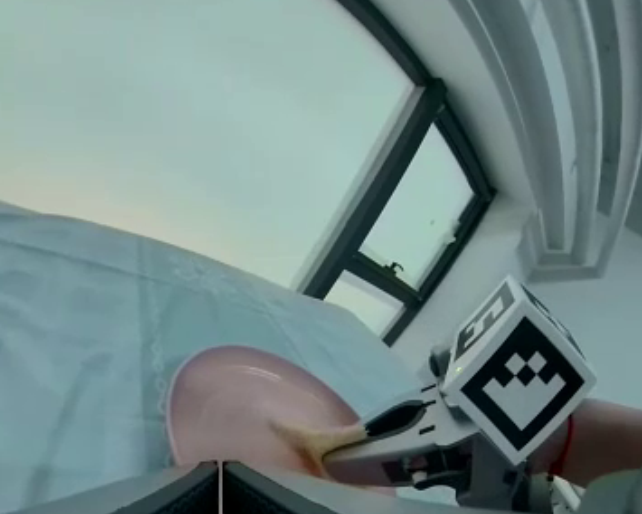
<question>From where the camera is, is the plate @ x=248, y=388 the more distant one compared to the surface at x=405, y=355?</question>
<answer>No</answer>
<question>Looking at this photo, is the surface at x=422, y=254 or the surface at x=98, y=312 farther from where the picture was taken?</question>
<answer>The surface at x=422, y=254</answer>
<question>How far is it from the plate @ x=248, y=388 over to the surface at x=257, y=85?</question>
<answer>926 millimetres</answer>
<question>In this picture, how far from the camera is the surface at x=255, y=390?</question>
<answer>282 millimetres</answer>
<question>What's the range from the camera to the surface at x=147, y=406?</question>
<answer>172 millimetres</answer>
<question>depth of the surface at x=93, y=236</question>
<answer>399 millimetres</answer>
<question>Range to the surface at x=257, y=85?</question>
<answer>860 millimetres</answer>
